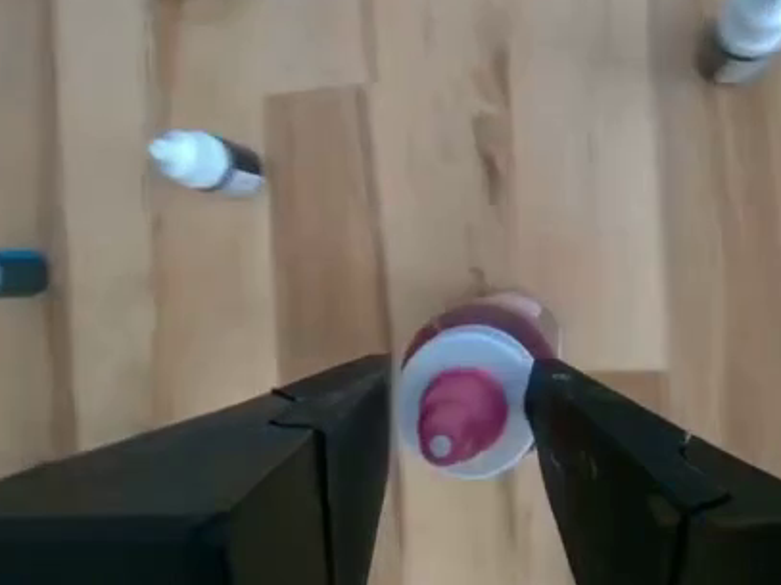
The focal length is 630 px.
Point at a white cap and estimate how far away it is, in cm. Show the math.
Pixel: (192, 158)
Edges: (171, 177), (211, 137)
Apparent span = √((211 − 171)² + (177 − 137)²) = 57 px
Real span ≈ 1.6 cm
Depth = focal length × real span / apparent span = 630 × 1.6 / 57 = 17.7 cm
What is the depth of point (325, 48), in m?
0.20
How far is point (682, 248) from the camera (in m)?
0.18
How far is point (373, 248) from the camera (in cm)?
20.1
